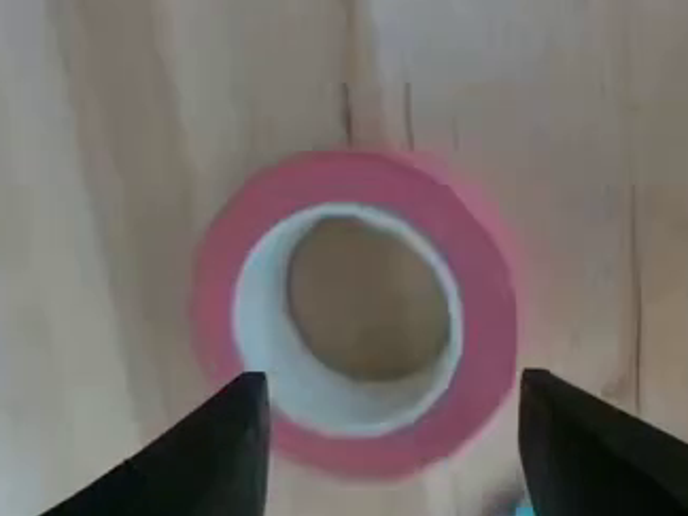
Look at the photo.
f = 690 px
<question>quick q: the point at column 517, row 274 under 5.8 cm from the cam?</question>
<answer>No</answer>
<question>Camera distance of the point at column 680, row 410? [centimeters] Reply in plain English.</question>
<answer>Its depth is about 13.3 cm.</answer>
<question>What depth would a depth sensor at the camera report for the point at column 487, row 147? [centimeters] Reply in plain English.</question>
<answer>It's roughly 13.2 cm from the lens.</answer>
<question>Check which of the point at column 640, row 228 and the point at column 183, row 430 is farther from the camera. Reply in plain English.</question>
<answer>Probably the point at column 640, row 228.</answer>
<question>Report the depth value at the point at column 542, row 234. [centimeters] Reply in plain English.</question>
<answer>13.3 cm or so.</answer>
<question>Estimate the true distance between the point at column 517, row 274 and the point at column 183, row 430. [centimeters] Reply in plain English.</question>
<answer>7.7 cm</answer>
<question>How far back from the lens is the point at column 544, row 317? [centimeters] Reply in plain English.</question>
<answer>It's 13.6 cm away.</answer>
